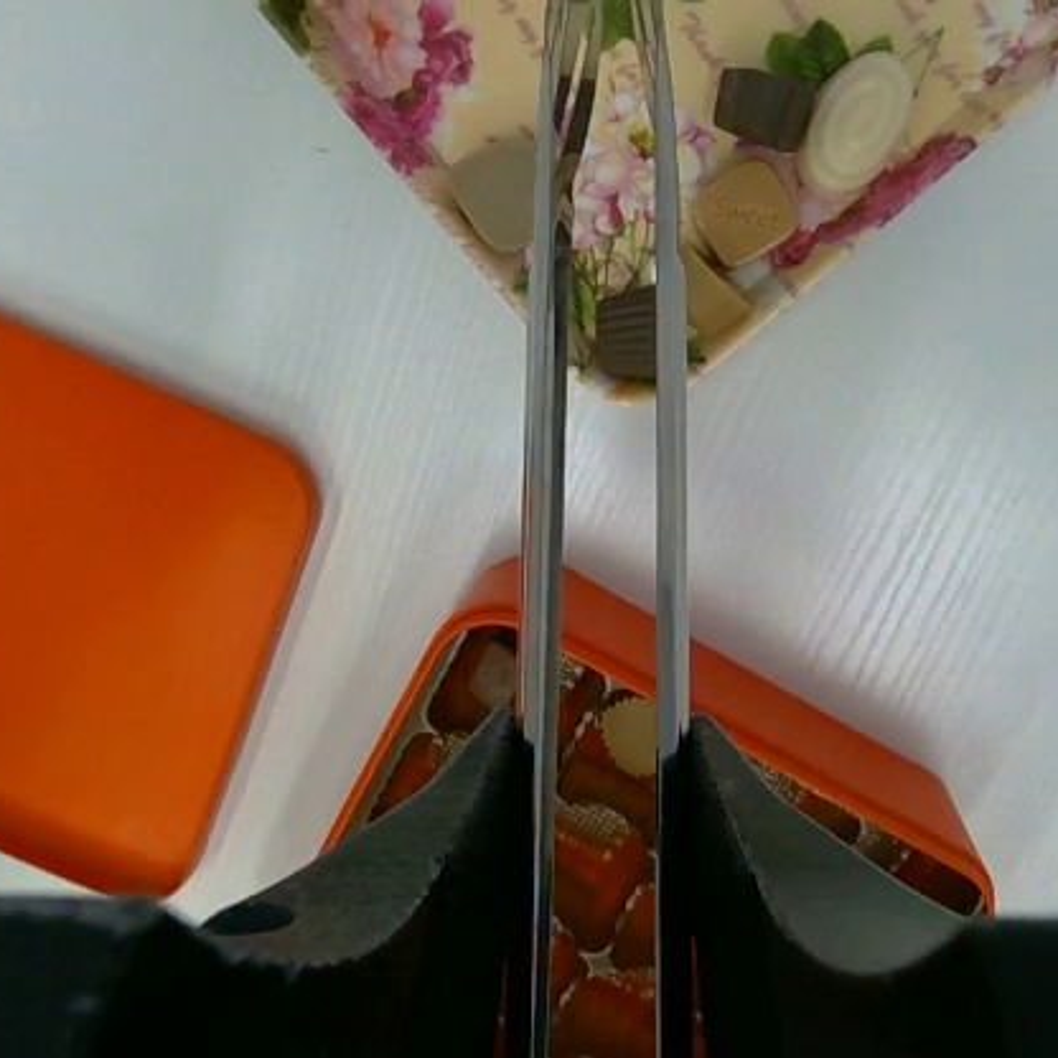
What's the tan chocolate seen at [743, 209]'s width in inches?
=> I'd say 1.0 in.
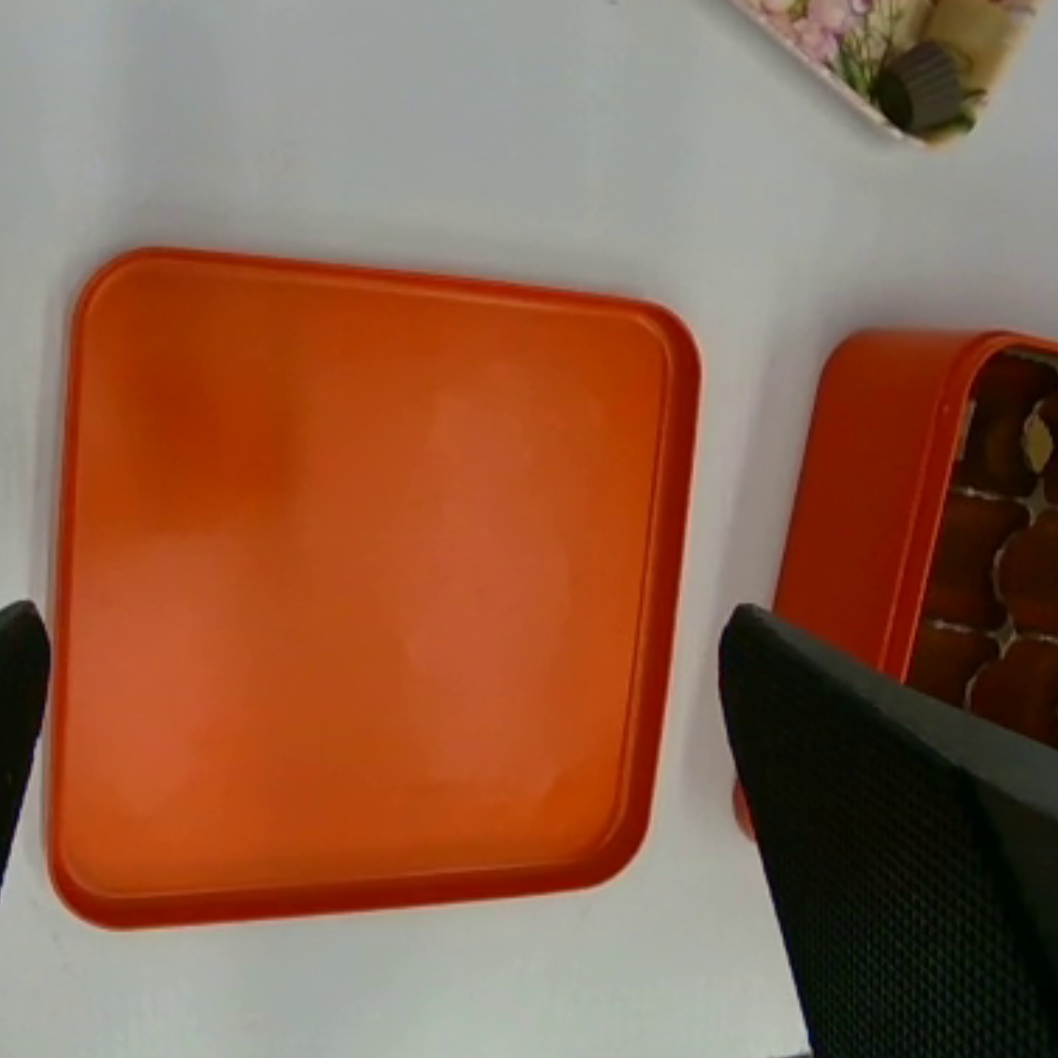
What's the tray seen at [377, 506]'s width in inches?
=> I'd say 7.4 in.
